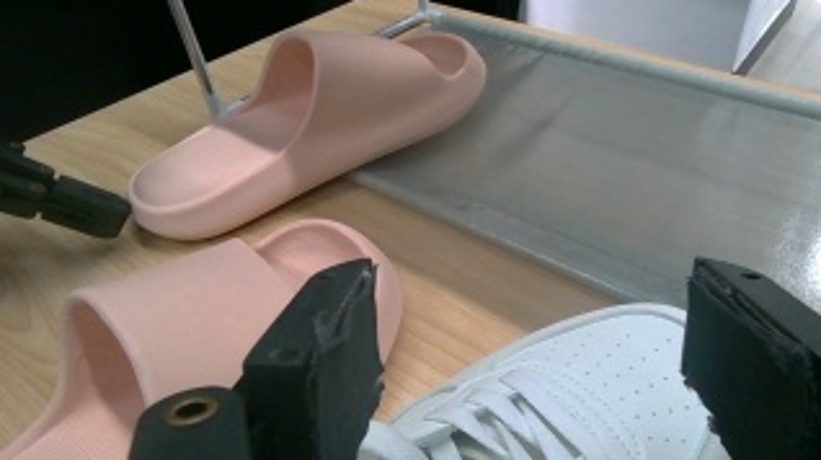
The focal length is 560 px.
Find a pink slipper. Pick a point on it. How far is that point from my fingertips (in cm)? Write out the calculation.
Where the fingertips would meet: at (528, 297), depth ≈ 11.2 cm
Pink slipper: at (357, 91), depth ≈ 35.3 cm
Forward = object depth - fingertip depth = 35.3 - 11.2 = 24.1 cm
Right of the fingertips ≈ -8.8 cm
Down from the fingertips ≈ -11.5 cm
Total distance = √(forward² + right² + down²) = √(24.1² + (-8.8)² + (-11.5)²) = 28.1 cm
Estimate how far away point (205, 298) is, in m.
0.22
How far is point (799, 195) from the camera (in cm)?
36.0
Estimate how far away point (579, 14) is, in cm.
184.6
